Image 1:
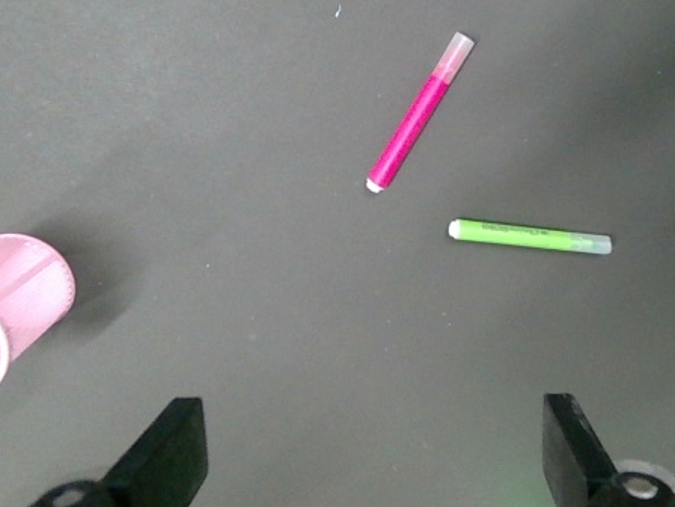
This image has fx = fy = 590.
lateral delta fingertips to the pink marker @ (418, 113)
Right by 0.014 m
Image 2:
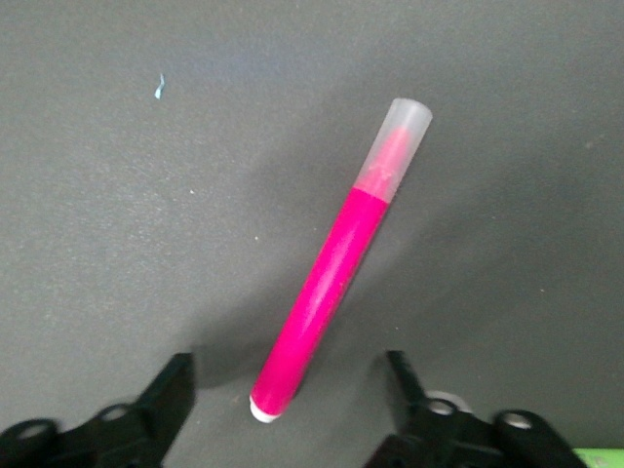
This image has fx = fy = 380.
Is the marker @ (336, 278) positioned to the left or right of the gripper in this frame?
Right
